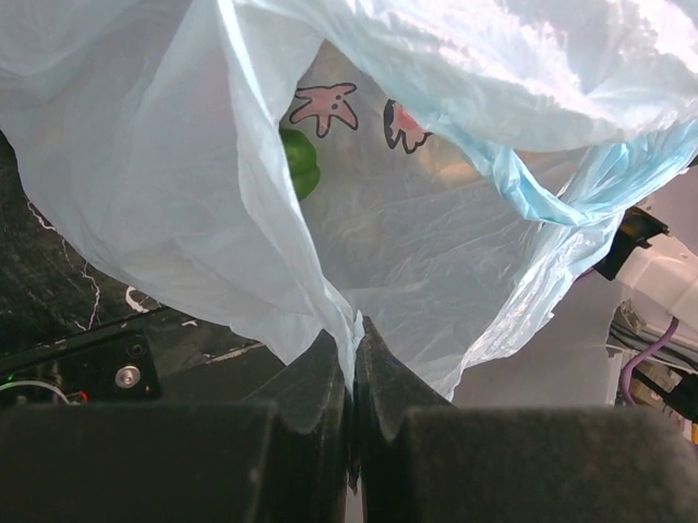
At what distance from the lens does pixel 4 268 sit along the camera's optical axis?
13.34 inches

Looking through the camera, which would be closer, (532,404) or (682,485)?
(682,485)

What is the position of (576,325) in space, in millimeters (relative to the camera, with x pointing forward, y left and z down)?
(778, -382, 107)

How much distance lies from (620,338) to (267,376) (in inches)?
27.24

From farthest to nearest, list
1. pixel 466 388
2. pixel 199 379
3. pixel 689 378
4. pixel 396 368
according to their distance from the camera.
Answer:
pixel 689 378 > pixel 466 388 > pixel 199 379 > pixel 396 368

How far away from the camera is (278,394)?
0.273ft

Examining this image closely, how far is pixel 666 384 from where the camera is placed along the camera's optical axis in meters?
1.664

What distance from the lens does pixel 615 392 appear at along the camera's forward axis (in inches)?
36.85

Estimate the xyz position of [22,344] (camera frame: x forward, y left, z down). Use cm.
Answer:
(35.8, 24.7, 6.3)

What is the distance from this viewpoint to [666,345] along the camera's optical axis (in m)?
0.792

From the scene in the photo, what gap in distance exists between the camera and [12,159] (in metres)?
0.324

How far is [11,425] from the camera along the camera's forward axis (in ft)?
0.106

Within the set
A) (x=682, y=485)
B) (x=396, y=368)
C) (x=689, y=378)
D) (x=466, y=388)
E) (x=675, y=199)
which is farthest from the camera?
(x=689, y=378)

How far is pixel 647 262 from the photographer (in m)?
0.491

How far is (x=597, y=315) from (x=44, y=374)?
0.800m

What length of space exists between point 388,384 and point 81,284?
0.353m

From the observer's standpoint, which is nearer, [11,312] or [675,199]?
[11,312]

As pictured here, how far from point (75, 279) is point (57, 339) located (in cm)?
5.1

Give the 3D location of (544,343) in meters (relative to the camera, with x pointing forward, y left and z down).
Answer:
(0.741, -0.313, 0.131)

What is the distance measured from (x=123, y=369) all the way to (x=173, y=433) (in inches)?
16.55

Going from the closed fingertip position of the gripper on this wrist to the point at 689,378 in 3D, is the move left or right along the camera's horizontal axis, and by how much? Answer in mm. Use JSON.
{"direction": "right", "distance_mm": 1191}

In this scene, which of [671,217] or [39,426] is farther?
[671,217]

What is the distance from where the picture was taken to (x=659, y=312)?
2.725ft

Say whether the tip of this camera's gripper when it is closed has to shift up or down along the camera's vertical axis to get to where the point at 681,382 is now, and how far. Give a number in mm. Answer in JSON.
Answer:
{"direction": "down", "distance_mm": 410}

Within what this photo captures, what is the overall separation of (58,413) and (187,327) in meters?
0.413

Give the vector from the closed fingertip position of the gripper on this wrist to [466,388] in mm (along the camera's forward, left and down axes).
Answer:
(518, -167, 162)

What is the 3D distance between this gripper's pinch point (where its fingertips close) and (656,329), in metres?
0.879
